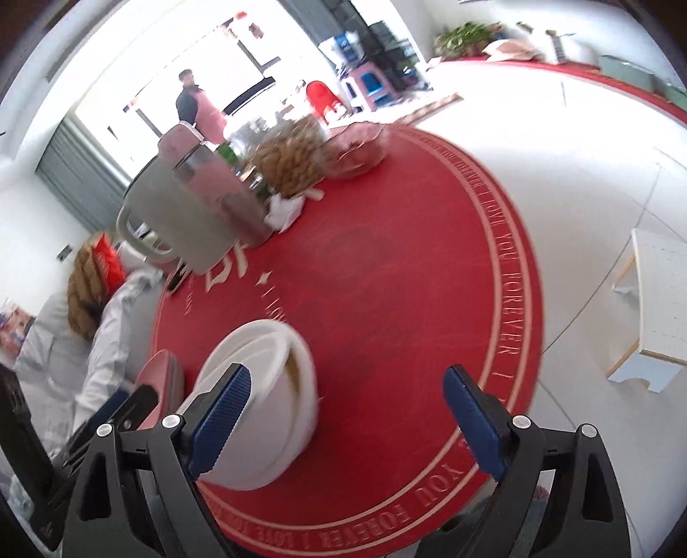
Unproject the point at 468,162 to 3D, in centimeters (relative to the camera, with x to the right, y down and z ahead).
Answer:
(14.5, -15.5, 26.3)

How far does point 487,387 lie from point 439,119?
1.722m

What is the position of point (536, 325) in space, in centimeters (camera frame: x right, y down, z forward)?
(12.4, 2.0, 13.9)

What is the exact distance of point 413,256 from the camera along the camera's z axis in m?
0.226

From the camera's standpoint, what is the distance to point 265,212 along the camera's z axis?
374 millimetres

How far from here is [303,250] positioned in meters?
0.319

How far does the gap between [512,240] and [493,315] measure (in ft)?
0.231

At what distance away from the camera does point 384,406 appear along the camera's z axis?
164 mm

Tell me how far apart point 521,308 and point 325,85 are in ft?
9.998

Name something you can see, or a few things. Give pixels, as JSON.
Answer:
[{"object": "pink plate", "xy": [159, 382]}, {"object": "white stool", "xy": [661, 301]}]

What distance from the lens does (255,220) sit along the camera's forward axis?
36.6cm

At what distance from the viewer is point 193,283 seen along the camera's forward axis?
0.473 metres

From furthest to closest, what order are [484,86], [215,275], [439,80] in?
[439,80]
[484,86]
[215,275]

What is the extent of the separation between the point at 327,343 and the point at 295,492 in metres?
0.126

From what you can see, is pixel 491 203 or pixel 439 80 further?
pixel 439 80

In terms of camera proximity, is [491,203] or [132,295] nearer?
[491,203]

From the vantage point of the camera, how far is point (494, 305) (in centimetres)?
16.3

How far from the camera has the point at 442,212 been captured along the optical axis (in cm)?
23.8
